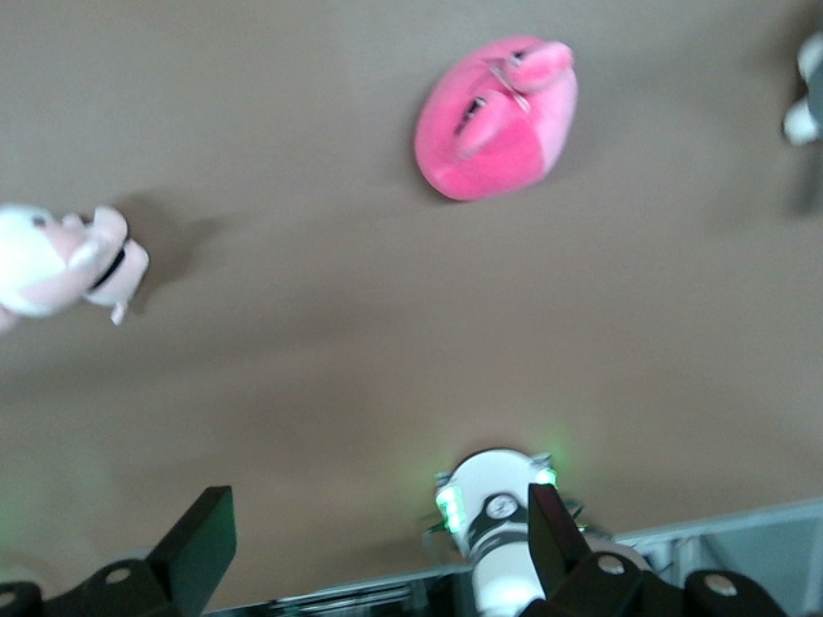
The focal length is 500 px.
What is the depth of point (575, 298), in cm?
70.1
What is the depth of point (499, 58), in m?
0.495
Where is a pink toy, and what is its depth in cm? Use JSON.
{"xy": [495, 118], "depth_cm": 48.3}
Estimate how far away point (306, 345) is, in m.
0.722
